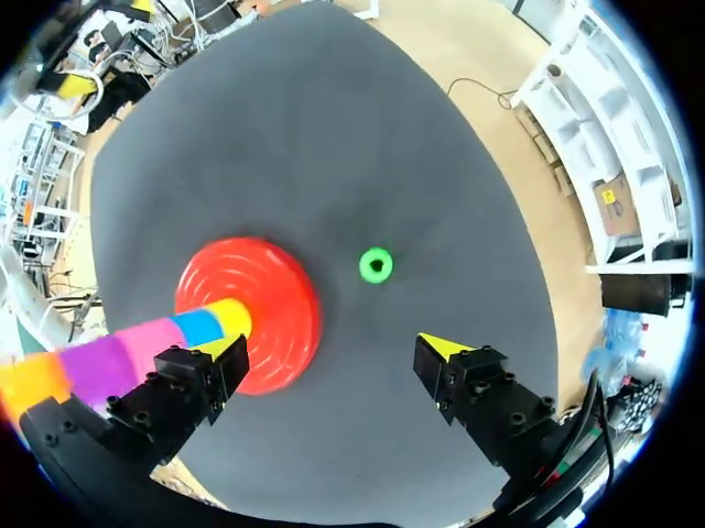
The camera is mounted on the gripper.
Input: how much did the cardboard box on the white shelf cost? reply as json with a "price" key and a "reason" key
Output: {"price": null, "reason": "can't tell the price from a photo"}
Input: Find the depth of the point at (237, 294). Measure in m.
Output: That's 0.211 m.
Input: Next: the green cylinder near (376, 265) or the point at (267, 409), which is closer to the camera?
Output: That would be the green cylinder near (376, 265).
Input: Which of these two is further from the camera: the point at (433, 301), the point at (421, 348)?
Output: The point at (433, 301) is deeper.
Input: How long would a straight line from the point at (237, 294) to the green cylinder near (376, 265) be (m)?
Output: Straight line: 0.136 m.
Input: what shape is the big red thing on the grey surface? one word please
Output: round
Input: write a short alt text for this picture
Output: two black grippers with yellow tips over a grey table holding a small green ring and a colourful stacking toy with a red base.
